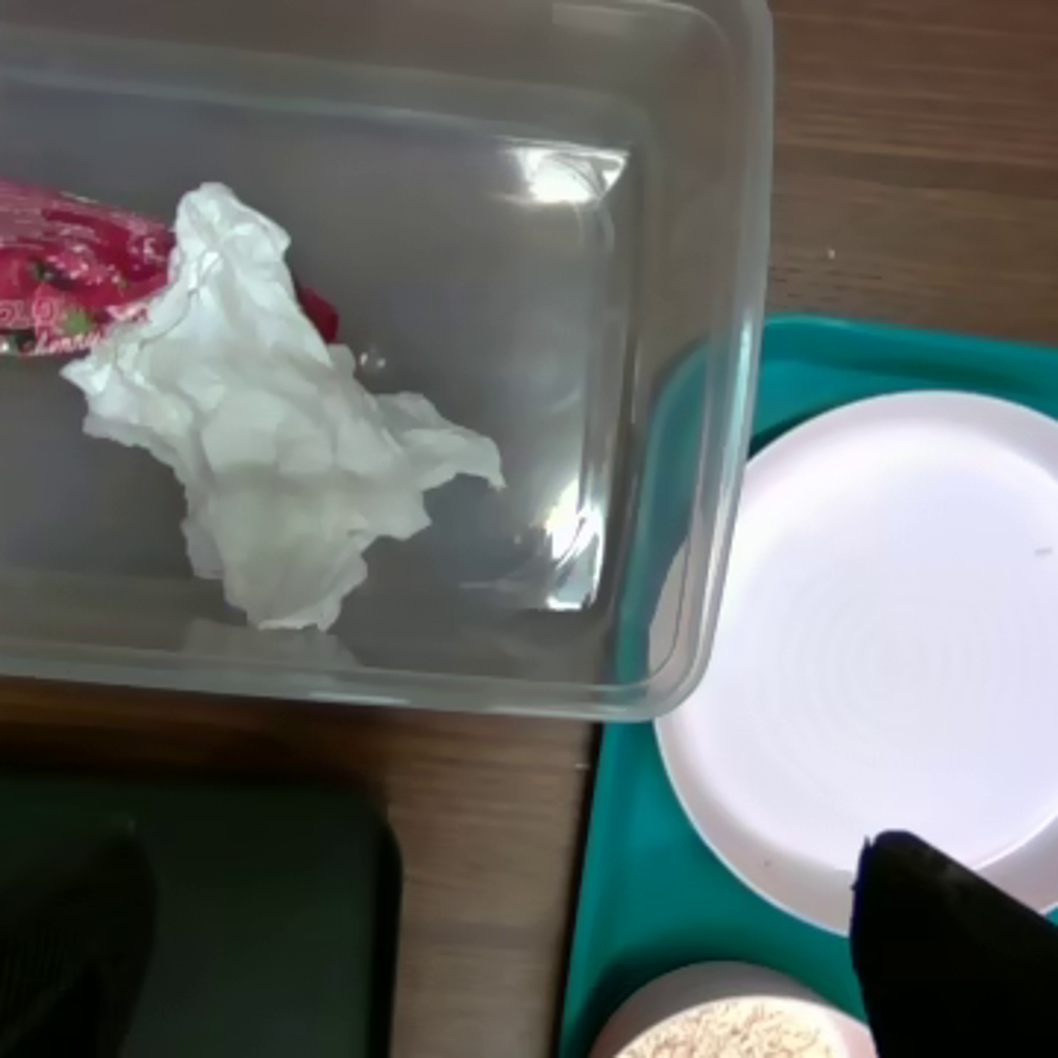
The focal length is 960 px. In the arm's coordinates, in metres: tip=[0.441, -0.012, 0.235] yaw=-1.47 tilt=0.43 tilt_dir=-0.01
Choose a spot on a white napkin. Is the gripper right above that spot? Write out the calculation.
White napkin: pixel (307, 459)
Spot straight below the gripper: (468, 612)
Error right in the picture ≈ -0.049 m
Error up in the picture ≈ 0.049 m
Picture right, in the arm's axes = (cos(yaw), sin(yaw)) = (cos(-1.47), sin(-1.47)) = (0.101, -0.995)
Picture up, in the arm's axes = (-sin(yaw), cos(yaw)) = (0.995, 0.101)
Move = error right × picture right + error up × picture up = -0.049 × (0.101, -0.995) + 0.049 × (0.995, 0.101) = (0.044, 0.054) m
New position = tip + move = (0.441, -0.012) + (0.044, 0.054) = (0.485, 0.042) m
Distance to move = √(0.044² + 0.054²) = 0.070 m
Lined up (within 0.02 m)? 0.070 ≥ 0.02, so no
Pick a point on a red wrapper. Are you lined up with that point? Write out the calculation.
Red wrapper: pixel (30, 265)
Spot straight below the gripper: (468, 612)
Error right in the picture ≈ -0.128 m
Error up in the picture ≈ 0.104 m
Picture right, in the arm's axes = (cos(yaw), sin(yaw)) = (cos(-1.47), sin(-1.47)) = (0.101, -0.995)
Picture up, in the arm's axes = (-sin(yaw), cos(yaw)) = (0.995, 0.101)
Move = error right × picture right + error up × picture up = -0.128 × (0.101, -0.995) + 0.104 × (0.995, 0.101) = (0.091, 0.138) m
New position = tip + move = (0.441, -0.012) + (0.091, 0.138) = (0.532, 0.126) m
Distance to move = √(0.091² + 0.138²) = 0.165 m
Lined up (within 0.02 m)? 0.165 ≥ 0.02, so no
